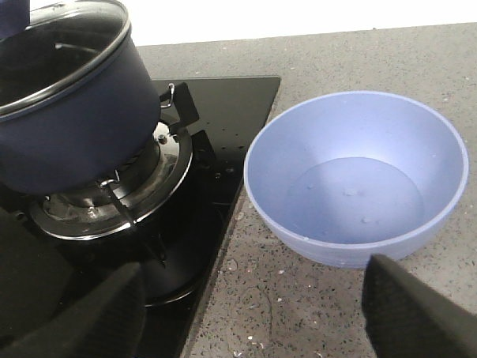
Side offset from my fingertips to the thin puddle at (359, 194)? Round it. Don't use digits.
Answer:
right: nine centimetres
The thin puddle at (359, 194): still ahead of the fingertips after they advance 41 centimetres in the direction they face?
Answer:
no
